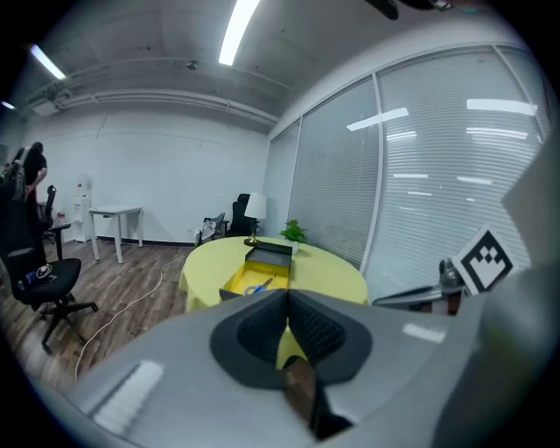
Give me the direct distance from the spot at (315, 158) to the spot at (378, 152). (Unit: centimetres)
That's roughly 70.4cm.
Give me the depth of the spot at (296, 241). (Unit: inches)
About 34.3in.
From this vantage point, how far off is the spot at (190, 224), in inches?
The spot at (190, 224) sits about 89.8in away.
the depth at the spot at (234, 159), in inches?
Around 97.6in.
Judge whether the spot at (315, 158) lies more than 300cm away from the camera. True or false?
False.
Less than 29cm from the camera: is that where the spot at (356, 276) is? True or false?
False.
